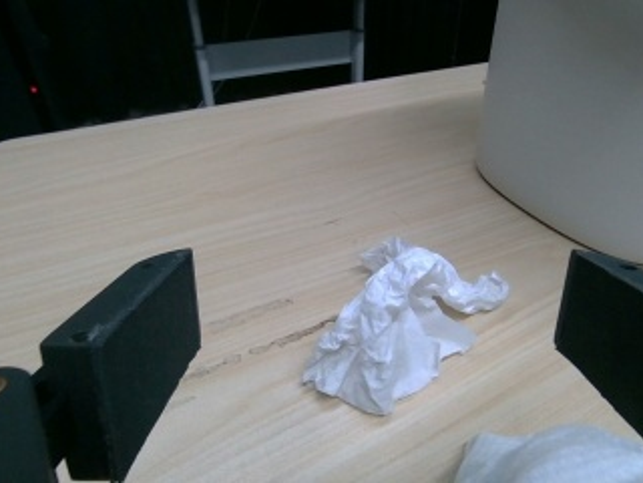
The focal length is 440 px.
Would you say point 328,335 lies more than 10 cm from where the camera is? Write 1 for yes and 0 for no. 1
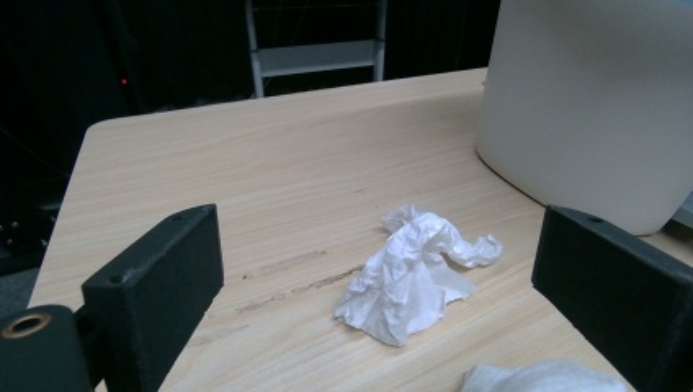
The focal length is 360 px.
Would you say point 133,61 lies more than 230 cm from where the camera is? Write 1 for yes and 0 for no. 0
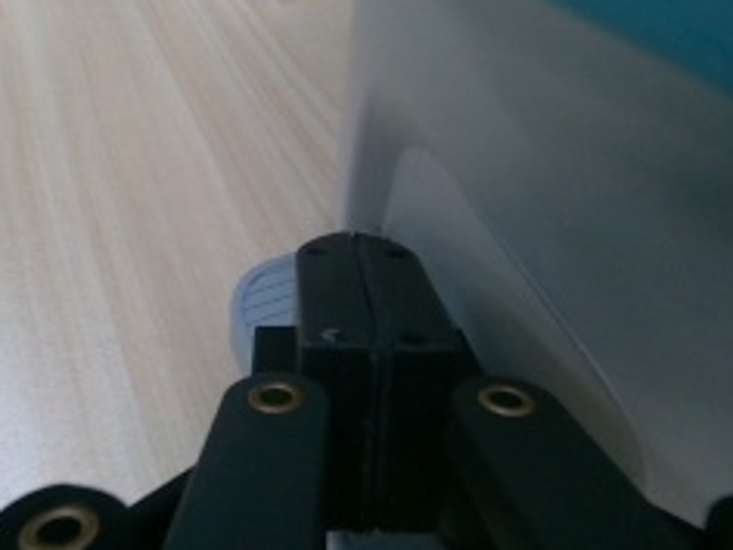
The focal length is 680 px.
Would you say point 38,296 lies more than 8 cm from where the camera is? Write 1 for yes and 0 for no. 1
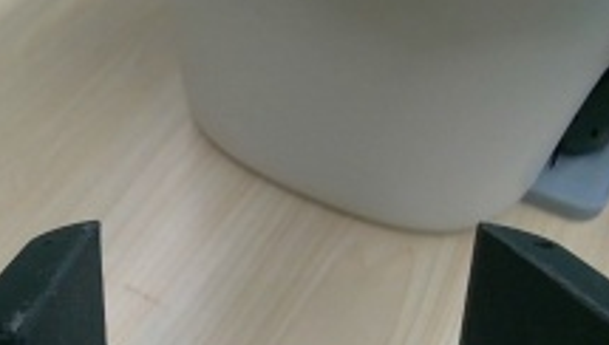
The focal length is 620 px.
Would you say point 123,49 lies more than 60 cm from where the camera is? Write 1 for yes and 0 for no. 0
